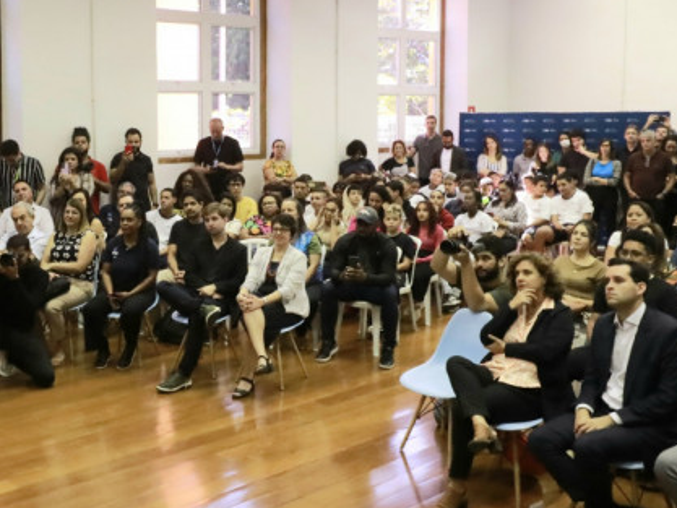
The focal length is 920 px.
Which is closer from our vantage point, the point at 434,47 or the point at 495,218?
the point at 495,218

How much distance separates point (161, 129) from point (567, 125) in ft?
19.6

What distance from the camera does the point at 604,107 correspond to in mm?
14127

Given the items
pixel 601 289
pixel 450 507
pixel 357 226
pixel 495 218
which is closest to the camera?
pixel 450 507

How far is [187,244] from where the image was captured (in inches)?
262

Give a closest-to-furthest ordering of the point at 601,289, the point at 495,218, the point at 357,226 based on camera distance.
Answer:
1. the point at 601,289
2. the point at 357,226
3. the point at 495,218

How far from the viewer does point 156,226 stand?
25.7ft

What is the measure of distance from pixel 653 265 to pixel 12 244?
3.97 meters

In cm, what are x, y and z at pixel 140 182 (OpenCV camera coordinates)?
(-204, -74, 921)

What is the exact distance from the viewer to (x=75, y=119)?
31.9 ft

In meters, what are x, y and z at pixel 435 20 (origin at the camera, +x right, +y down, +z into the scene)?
(1.50, -3.77, 14.85)

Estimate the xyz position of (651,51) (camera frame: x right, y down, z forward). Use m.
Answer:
(4.33, -2.90, 13.50)

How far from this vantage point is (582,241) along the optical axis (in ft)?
18.3

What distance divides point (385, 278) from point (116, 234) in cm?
249

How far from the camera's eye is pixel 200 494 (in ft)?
14.4

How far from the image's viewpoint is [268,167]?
422 inches

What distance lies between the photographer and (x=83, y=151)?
360 inches

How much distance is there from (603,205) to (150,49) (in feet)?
17.5

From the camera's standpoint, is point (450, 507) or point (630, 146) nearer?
point (450, 507)

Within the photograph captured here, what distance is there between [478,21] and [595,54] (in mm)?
1798

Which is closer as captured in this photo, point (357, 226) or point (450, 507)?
point (450, 507)

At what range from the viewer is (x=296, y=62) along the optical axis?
1195 cm

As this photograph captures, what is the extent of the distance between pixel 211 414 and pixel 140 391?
67 centimetres
